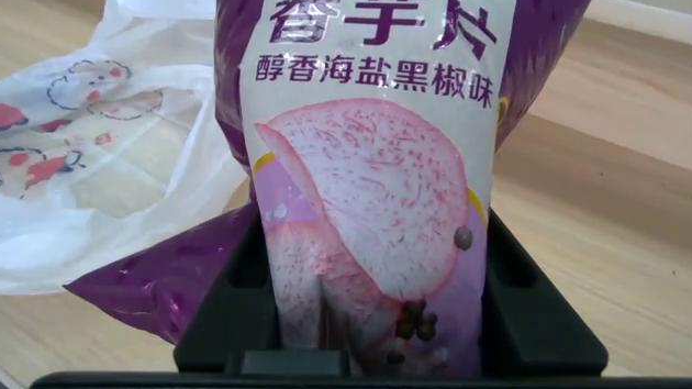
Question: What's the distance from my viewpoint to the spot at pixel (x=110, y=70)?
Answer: About 38.0 centimeters

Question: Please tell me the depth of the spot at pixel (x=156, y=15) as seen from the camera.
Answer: About 36.6 centimeters

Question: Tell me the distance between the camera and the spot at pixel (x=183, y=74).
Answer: About 38.8 centimeters

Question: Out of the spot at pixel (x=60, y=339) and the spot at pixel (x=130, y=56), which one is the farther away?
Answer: The spot at pixel (x=130, y=56)

